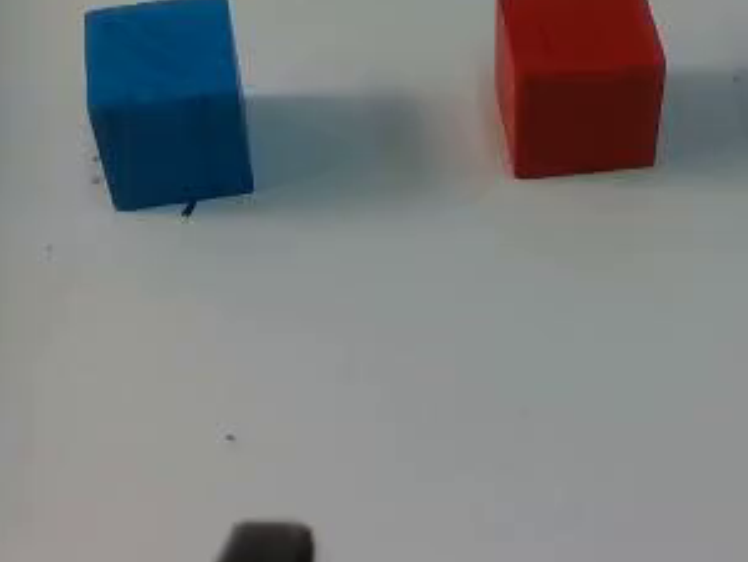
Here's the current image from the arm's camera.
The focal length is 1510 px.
- the blue cube located at (162, 58) width across: 1.9 in
- real length of the blue cube located at (162, 58): 2.6 in
- the red cube located at (582, 65) observed depth: 18.7 in
- the blue cube located at (162, 58) z-depth: 19.2 in
